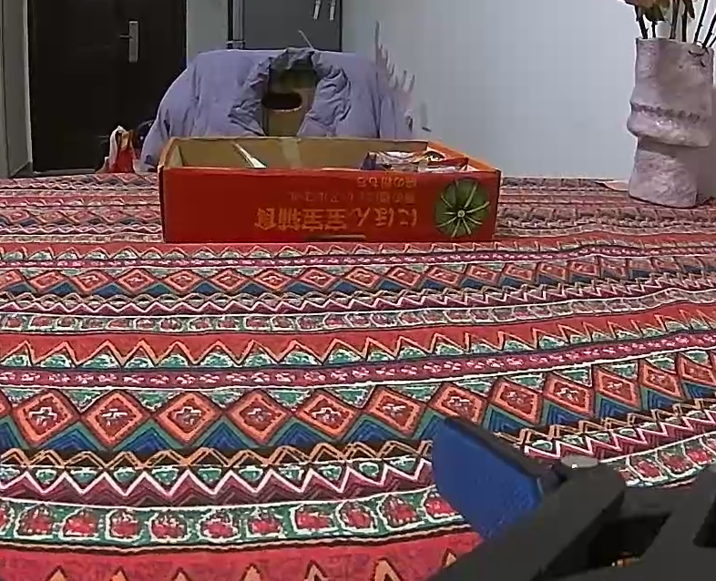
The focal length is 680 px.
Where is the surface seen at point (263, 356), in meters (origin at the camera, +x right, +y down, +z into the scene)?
(-0.055, 0.039, 0.399)

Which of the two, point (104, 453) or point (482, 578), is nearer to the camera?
point (482, 578)

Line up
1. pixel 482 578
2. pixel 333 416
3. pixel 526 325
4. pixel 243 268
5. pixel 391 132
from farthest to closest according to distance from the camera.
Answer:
pixel 391 132 → pixel 243 268 → pixel 526 325 → pixel 333 416 → pixel 482 578

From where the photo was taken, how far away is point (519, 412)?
1.173 feet

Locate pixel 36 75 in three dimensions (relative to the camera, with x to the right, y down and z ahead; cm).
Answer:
(-232.1, -159.7, 443.1)

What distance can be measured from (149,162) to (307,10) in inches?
77.75

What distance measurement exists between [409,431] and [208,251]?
0.319 metres

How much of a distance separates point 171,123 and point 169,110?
0.035m

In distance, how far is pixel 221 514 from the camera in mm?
260

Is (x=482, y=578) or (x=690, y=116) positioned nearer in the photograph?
(x=482, y=578)

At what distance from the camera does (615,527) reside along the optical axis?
90 mm

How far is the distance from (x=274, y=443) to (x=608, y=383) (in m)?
0.208

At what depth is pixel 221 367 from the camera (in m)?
0.381

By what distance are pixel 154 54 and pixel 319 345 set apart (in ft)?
15.718

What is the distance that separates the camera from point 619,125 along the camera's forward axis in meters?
1.247

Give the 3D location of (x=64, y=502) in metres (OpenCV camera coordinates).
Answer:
(-0.117, 0.089, 0.251)

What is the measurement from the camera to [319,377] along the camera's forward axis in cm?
38.3

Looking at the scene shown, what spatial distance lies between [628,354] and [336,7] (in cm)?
313.3

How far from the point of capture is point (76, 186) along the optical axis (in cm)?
81.6

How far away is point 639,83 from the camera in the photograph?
36.08 inches

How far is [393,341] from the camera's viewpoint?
436 millimetres

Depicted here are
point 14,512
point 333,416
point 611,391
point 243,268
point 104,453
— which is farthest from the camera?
point 243,268
